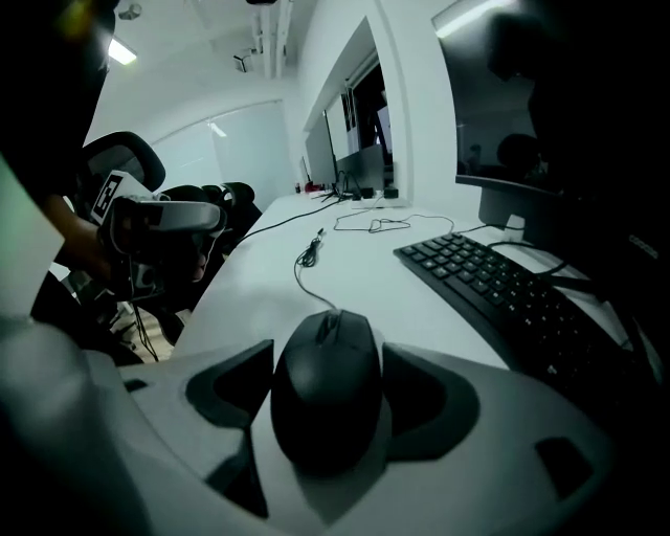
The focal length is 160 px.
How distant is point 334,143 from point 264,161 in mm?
1299

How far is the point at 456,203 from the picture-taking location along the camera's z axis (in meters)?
0.413

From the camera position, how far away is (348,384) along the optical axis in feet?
0.255

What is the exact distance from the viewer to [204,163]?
6.170 feet

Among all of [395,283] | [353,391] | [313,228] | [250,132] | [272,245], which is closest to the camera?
[353,391]

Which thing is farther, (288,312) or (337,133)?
(337,133)

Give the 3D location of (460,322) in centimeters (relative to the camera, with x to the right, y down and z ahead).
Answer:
(12.0, 5.1, 11.6)

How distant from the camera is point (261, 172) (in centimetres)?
219.5

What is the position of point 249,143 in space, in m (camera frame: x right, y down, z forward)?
(-1.214, -1.908, 1.927)

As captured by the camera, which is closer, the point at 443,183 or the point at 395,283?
the point at 395,283

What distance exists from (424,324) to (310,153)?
128.6 centimetres

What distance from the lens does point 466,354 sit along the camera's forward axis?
91 millimetres

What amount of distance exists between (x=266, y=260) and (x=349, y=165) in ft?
2.811

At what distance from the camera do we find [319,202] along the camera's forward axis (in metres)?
0.895

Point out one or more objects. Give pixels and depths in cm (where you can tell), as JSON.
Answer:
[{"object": "mouse", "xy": [326, 388], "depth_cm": 7.5}, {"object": "dark monitor", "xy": [544, 136]}]

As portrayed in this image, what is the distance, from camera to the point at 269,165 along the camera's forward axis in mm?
2172

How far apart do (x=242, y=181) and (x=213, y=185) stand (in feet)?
2.805

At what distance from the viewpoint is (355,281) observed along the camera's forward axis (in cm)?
19.7
